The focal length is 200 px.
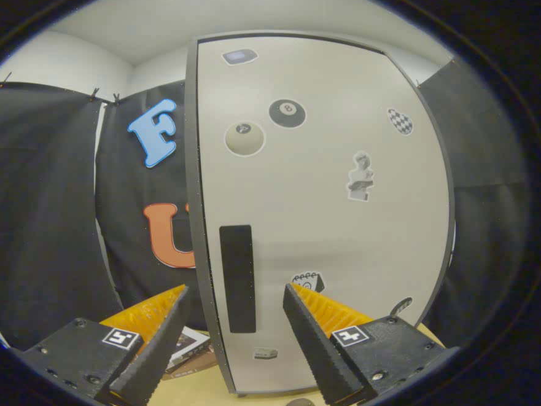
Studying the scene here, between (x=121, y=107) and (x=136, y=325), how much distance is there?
1.389 meters

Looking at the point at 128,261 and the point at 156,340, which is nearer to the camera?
the point at 156,340

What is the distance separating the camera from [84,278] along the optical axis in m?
0.587

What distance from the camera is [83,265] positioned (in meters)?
0.610

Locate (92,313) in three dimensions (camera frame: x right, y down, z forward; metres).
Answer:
(-0.903, 0.695, 0.542)

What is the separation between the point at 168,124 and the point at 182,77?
1.756 ft

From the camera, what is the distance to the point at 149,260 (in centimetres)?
81.7

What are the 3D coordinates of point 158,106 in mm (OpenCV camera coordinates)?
(-579, -629, 836)

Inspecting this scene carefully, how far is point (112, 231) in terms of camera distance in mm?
803

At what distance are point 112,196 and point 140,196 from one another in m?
0.207

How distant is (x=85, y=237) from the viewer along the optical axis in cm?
66.1

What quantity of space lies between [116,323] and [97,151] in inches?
50.04

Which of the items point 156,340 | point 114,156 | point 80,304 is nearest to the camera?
point 156,340

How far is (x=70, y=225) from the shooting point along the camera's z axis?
58.7 centimetres

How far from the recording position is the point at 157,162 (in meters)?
0.831

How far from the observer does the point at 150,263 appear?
2.679 ft

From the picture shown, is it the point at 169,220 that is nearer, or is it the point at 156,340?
the point at 156,340

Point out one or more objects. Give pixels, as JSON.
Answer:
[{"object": "shoe cabinet door", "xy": [323, 220]}]
